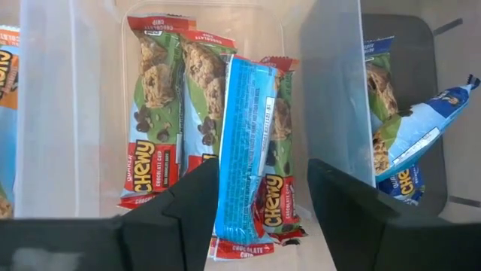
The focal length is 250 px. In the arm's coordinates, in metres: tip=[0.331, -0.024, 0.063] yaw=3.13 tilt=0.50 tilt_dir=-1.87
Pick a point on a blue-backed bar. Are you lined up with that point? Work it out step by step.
Blue-backed bar: pixel (244, 150)
Going straight down, the gripper lands at: (249, 174)
Error right in the image ≈ -0.002 m
Error up in the image ≈ 0.013 m
Image right, in the arm's axes = (cos(yaw), sin(yaw)) = (cos(3.13), sin(3.13)) = (-1.000, 0.012)
Image up, in the arm's axes = (-sin(yaw), cos(yaw)) = (-0.012, -1.000)
Move = error right · image right + error up · image up = -0.002 · (-1.000, 0.012) + 0.013 · (-0.012, -1.000) = (0.002, -0.013) m
Target = tip + move = (0.331, -0.024) + (0.002, -0.013) = (0.333, -0.037) m
Length of the move = √(0.002² + (-0.013)²) = 0.013 m
Lined up (within 0.02 m)? 0.013 < 0.02, so yes
